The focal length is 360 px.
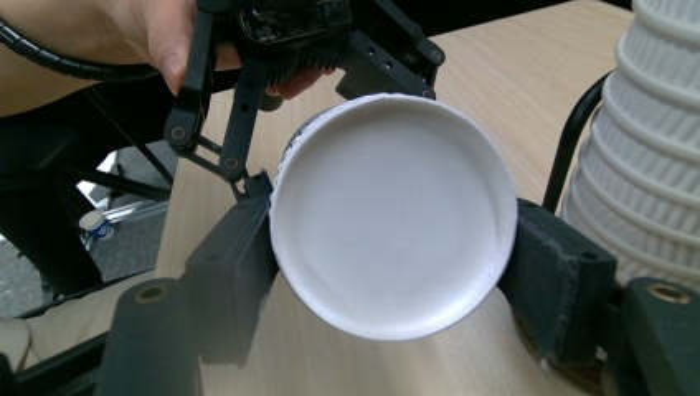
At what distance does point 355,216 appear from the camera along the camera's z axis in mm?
85

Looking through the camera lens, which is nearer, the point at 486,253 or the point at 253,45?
the point at 486,253

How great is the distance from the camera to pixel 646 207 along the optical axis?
12.1cm

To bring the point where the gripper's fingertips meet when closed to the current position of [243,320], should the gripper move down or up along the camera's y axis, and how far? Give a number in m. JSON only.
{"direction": "down", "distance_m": 0.018}

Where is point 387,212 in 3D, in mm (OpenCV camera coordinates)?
(9, 3, 86)

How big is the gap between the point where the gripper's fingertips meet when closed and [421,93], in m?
0.08

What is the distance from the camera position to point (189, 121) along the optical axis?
0.14m

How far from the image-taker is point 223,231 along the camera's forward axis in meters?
0.08

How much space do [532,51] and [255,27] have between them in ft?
1.34

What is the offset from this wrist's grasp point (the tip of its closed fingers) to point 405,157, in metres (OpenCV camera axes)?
(0.004, -0.016, -0.028)

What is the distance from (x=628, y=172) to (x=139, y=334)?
5.80 inches

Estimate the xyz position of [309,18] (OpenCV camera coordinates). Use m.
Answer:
(-0.017, -0.074, 0.149)

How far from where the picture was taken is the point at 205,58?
0.14 metres

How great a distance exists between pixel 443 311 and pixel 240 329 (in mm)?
46

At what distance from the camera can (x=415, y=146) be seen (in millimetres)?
85

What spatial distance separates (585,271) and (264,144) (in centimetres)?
35.7

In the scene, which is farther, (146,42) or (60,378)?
(146,42)

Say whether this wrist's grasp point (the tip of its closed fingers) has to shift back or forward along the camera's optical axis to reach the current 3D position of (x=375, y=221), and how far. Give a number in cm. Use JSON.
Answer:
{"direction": "back", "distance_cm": 2.7}

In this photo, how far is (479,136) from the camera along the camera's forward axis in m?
0.08

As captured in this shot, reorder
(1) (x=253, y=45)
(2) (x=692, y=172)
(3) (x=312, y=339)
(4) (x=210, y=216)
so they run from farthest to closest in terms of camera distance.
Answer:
(4) (x=210, y=216), (3) (x=312, y=339), (1) (x=253, y=45), (2) (x=692, y=172)

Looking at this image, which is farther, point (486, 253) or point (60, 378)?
point (486, 253)

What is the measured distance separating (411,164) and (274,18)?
98 mm

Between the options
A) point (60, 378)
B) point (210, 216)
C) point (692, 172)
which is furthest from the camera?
point (210, 216)

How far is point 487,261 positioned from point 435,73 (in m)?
0.12

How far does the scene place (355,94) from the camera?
7.51 inches

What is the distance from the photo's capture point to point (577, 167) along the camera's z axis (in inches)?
6.16

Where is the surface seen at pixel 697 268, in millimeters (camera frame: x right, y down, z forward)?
(118, 24, 121)
